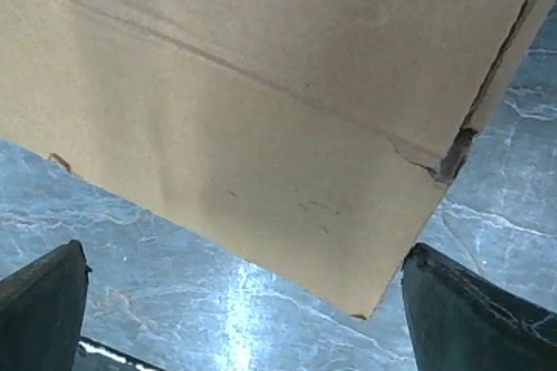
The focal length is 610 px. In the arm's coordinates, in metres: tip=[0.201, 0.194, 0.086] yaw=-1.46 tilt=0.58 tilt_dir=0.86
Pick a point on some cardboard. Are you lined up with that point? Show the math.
Cardboard: pixel (85, 23)
Going straight down, the gripper lands at: (330, 148)
Gap right in the picture ≈ -0.039 m
Gap up in the picture ≈ 0.054 m
Picture right, in the arm's axes = (cos(yaw), sin(yaw)) = (cos(-1.46), sin(-1.46)) = (0.111, -0.994)
Picture up, in the arm's axes = (-sin(yaw), cos(yaw)) = (0.994, 0.111)
Move = gap right × picture right + gap up × picture up = -0.039 × (0.111, -0.994) + 0.054 × (0.994, 0.111) = (0.049, 0.045) m
New position = tip + move = (0.201, 0.194) + (0.049, 0.045) = (0.250, 0.239) m
Length of the move = √(0.049² + 0.045²) = 0.067 m
Lined up (within 0.02 m)? 0.067 ≥ 0.02, so no
